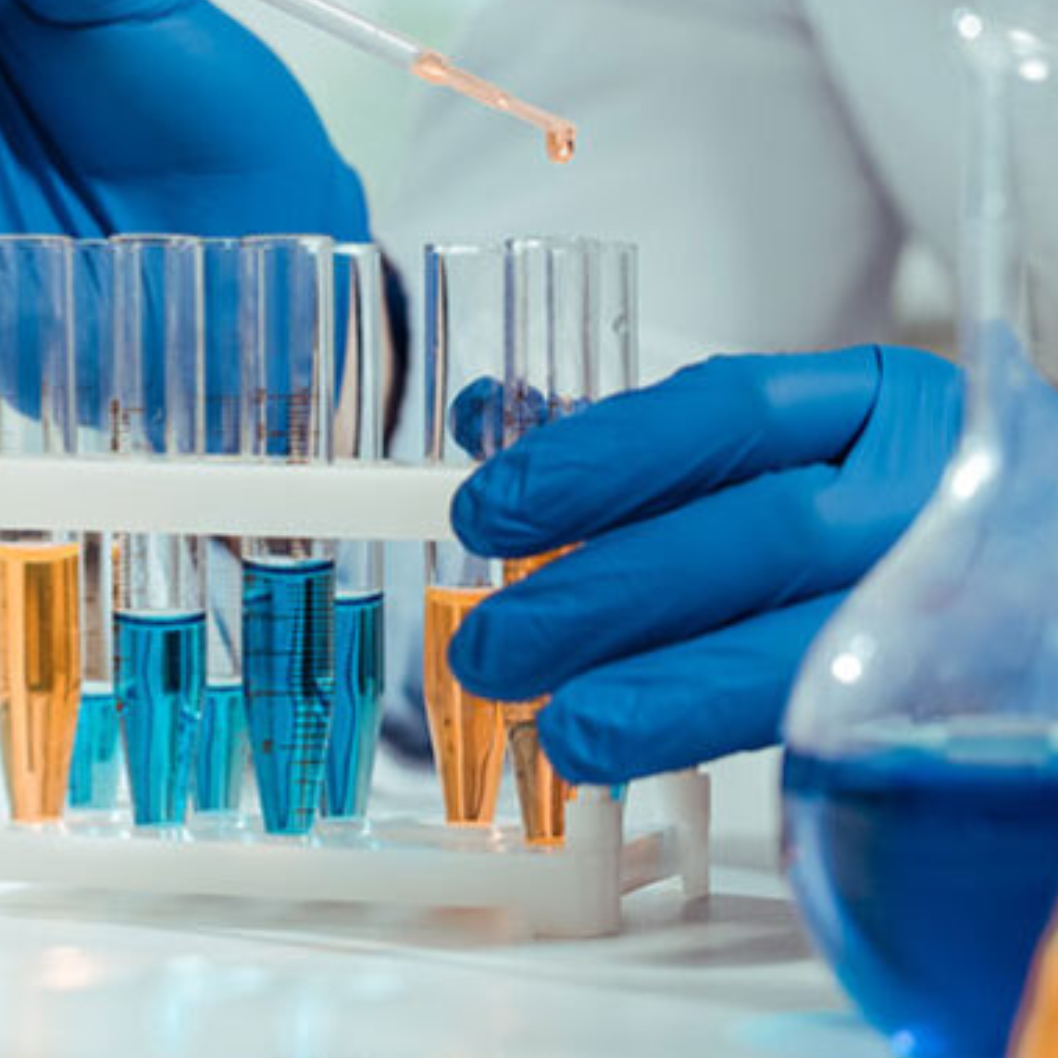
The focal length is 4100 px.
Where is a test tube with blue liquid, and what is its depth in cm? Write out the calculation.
Pixel: (287, 559)
Endpoints: (281, 240), (292, 834)
Size in the image = √((292 - 281)² + (834 - 240)²) = 594 px
True size ≈ 9.3 cm
Distance from the camera = focal length × true size / size in the image = 4100 × 9.3 / 594 = 64.2 cm
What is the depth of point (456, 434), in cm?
64.2
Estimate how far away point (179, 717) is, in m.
0.646
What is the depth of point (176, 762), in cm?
64.7
